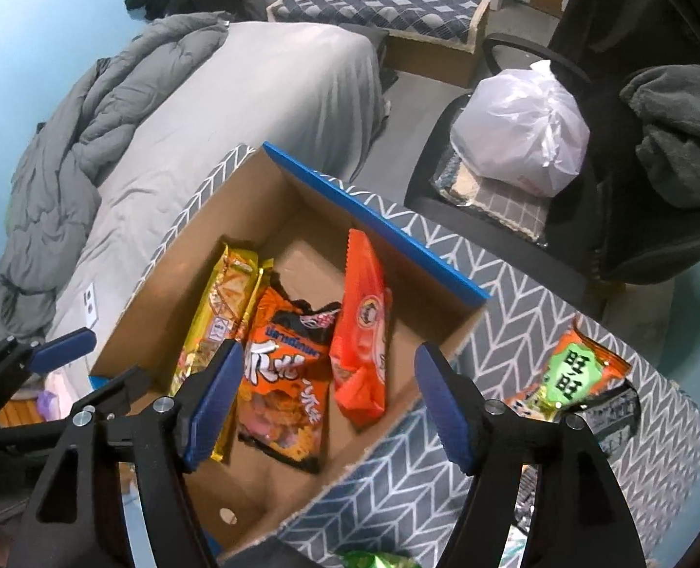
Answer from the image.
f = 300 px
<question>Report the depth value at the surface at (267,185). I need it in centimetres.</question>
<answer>Close to 27.8 centimetres.</answer>
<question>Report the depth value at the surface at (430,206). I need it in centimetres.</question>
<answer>Close to 38.2 centimetres.</answer>
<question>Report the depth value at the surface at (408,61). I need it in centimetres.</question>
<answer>Close to 116.2 centimetres.</answer>
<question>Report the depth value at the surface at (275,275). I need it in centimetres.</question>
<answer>Close to 32.6 centimetres.</answer>
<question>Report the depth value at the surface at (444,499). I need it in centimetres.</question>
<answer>Close to 23.9 centimetres.</answer>
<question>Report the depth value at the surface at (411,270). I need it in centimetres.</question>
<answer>Close to 23.2 centimetres.</answer>
